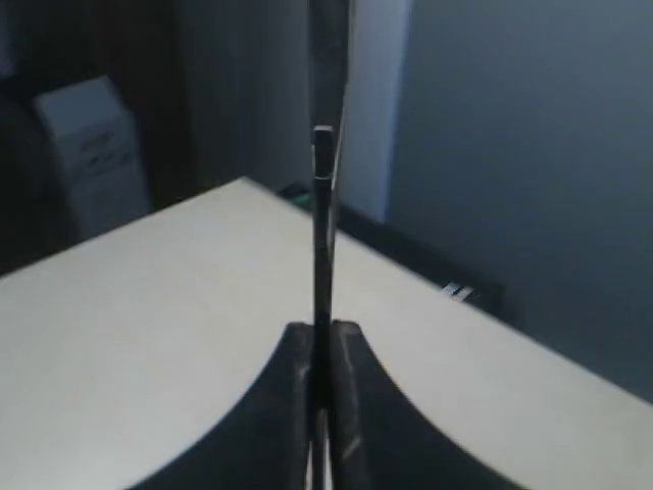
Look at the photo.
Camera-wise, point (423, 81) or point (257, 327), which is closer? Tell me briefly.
Point (257, 327) is closest.
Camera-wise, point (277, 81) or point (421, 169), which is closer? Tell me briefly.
Point (421, 169) is closest.
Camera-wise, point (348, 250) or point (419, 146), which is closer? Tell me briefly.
Point (348, 250) is closest.
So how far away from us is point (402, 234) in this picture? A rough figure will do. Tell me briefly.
Maybe 101cm.
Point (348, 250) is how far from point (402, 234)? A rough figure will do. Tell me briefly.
~38cm
